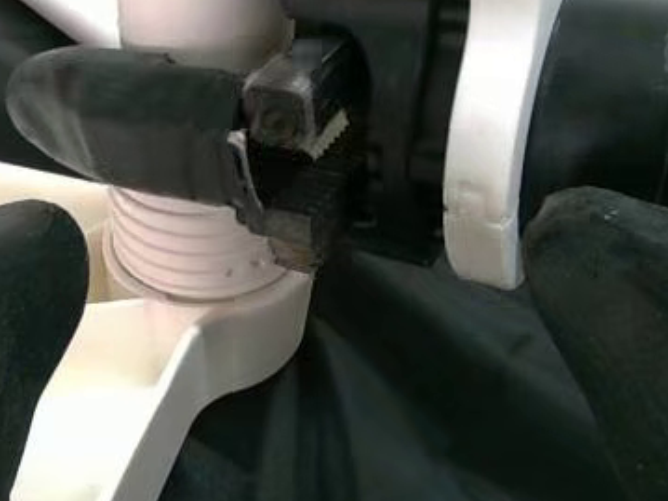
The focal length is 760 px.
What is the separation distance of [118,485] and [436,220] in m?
0.069

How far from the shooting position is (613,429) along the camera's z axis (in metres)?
0.086

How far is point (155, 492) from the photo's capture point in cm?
15.1

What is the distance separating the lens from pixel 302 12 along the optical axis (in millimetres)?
118

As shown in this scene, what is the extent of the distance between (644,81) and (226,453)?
4.36 inches

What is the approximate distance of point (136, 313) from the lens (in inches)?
6.22

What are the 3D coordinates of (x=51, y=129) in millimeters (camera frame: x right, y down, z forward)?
(-52, -22, 133)

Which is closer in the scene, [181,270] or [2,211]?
[2,211]

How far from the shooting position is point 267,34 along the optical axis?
132 millimetres

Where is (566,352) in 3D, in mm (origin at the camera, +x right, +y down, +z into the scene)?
(27, 12, 95)

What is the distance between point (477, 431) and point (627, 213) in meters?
0.101

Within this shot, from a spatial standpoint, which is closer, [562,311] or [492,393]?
[562,311]

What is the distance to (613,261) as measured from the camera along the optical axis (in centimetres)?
8.2

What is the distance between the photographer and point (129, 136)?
0.406ft

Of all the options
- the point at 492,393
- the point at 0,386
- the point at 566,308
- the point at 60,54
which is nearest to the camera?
the point at 0,386

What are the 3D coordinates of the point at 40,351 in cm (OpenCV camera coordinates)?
(-3.2, 1.1, 8.1)

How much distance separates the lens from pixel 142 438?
0.450ft

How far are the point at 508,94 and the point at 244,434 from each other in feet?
0.330

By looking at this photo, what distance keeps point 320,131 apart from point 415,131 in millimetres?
14

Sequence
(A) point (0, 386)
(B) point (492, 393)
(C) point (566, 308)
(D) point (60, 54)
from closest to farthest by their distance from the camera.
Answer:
(A) point (0, 386) < (C) point (566, 308) < (D) point (60, 54) < (B) point (492, 393)

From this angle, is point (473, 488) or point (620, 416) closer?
point (620, 416)

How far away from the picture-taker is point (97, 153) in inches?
5.10

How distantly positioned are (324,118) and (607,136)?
0.128 feet
